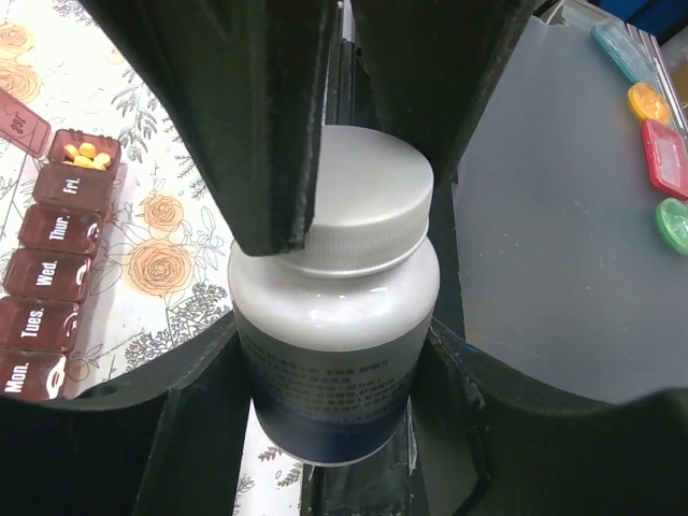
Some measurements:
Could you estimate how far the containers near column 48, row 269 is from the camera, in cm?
23.5
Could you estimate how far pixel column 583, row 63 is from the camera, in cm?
59.9
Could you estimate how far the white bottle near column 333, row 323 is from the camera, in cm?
8.2
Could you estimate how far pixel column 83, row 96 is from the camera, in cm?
30.6
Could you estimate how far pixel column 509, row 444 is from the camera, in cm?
5.8
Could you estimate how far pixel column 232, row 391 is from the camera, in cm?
11.0
